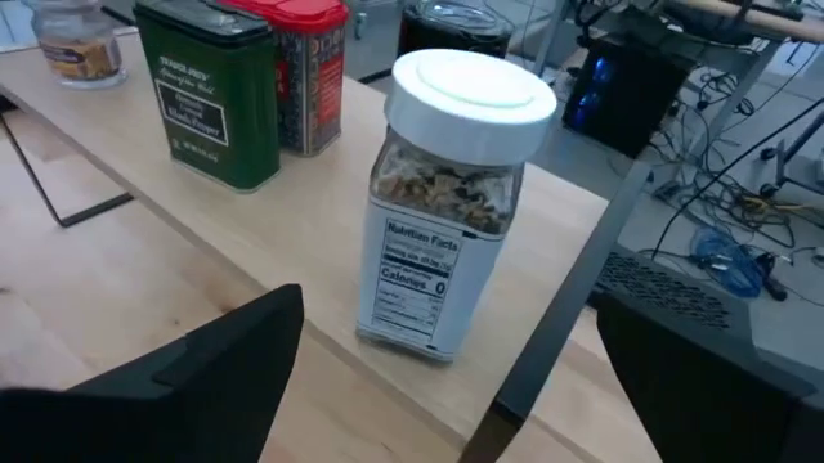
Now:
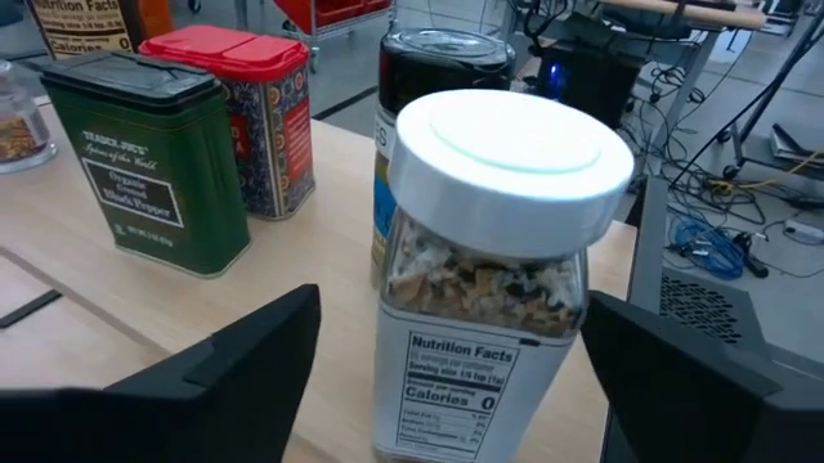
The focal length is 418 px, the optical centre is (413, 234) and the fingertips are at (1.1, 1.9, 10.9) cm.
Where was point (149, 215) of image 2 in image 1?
[202, 133]
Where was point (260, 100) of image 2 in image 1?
[302, 49]
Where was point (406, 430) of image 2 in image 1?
[380, 309]
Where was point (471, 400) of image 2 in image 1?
[428, 284]
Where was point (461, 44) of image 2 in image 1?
[466, 17]
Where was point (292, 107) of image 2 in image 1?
[328, 59]
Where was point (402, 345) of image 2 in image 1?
[381, 230]
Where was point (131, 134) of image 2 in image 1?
[198, 62]
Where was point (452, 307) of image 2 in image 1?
[418, 201]
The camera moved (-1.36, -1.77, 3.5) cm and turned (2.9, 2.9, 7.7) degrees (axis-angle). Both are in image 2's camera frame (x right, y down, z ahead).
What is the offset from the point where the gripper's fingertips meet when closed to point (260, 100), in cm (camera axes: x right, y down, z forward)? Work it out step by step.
In image 1: (302, 49)
Lens distortion: small, but the shift is too small to rely on once the turn is undone
Depth ~ 18.2 cm
Right of the camera = (x - centre x) * depth / focal length = (260 - 413) * 18.2 / 418 = -6.7 cm
Down from the camera = (y - centre y) * depth / focal length = (100 - 234) * 18.2 / 418 = -5.8 cm
From the fingertips = (right, down, depth) - fingertips = (-6.7, -5.8, 18.2) - (1.1, 1.9, 10.9) = (-7.8, -7.7, 7.3) cm
Would the fingertips close on that exact spot? no
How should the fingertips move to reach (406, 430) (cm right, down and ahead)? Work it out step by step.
In image 1: (380, 309)
Lens distortion: small
Corrected for the turn = (380, 309) rotated by (-2.9, -2.9, -7.7) degrees = (370, 337)
Disparity in y = 337 - 430 = -93 px
Pixels from centre = 337 - 234 = 103 px
Depth = (focal length * move down - pixels from centre * move ahead) / disparity = (418 * (-1.77) - 103 * 3.5) / (-93) = (-739.86 - 360.5) / (-93) = -1100.36 / (-93) = 11.8 cm
Right of the camera = (x - centre x) * depth / focal length = (406 - 413) * 11.8 / 418 = -0.2 cm
Down from the camera = (y - centre y) * depth / focal length = (430 - 234) * 11.8 / 418 = 5.5 cm
From the fingertips = (right, down, depth) - fingertips = (-0.2, 5.5, 11.8) - (1.1, 1.9, 10.9) = (-1.3, 3.6, 0.9) cm
Would the fingertips close on that exact spot? no
